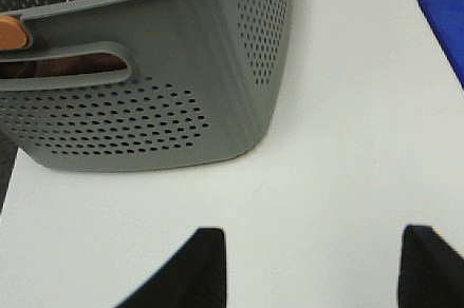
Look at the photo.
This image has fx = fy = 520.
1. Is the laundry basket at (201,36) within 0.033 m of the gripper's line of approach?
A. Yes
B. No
B.
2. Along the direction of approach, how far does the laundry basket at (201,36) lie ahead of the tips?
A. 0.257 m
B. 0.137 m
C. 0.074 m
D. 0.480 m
A.
